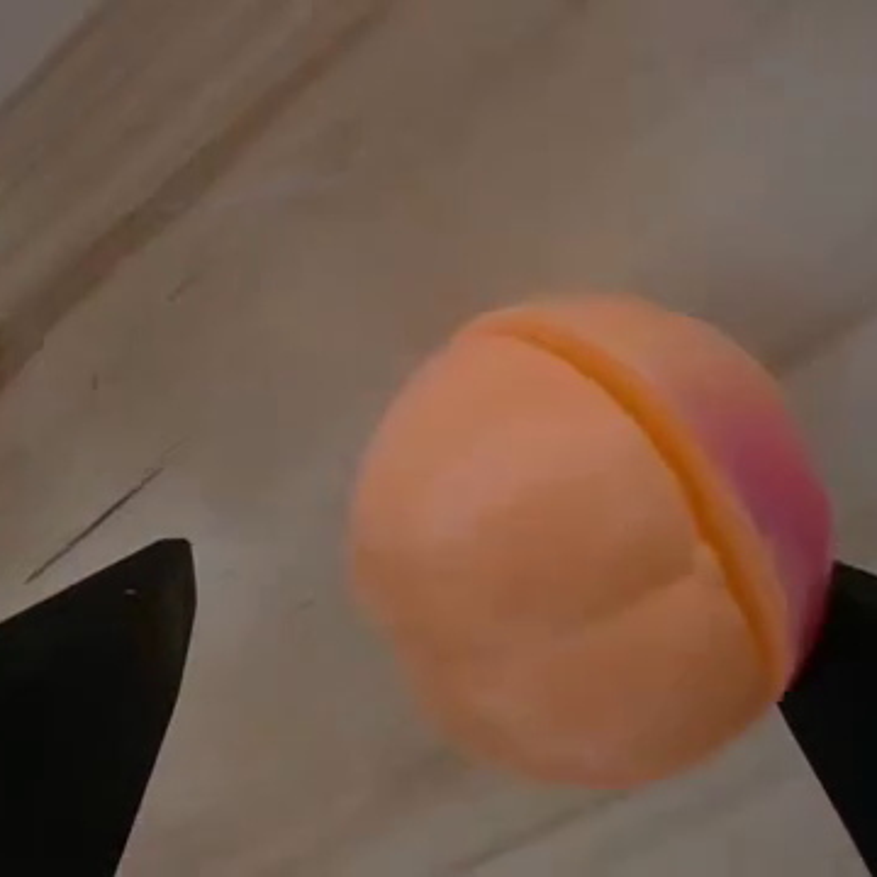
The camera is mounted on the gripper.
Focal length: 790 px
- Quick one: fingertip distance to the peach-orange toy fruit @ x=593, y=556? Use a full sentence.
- The separation between the fingertips and the peach-orange toy fruit @ x=593, y=556 measures 0.033 m.
